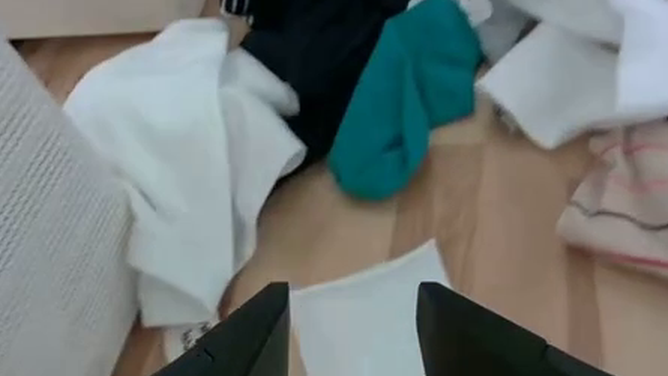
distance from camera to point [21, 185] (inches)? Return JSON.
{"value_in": 8}
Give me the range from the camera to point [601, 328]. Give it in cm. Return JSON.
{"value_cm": 22}
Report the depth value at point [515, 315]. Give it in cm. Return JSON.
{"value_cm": 24}
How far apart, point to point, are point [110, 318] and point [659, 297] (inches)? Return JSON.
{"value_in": 11}
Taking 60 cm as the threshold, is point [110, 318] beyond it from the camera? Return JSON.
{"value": false}
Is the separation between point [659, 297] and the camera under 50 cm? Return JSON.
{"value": true}
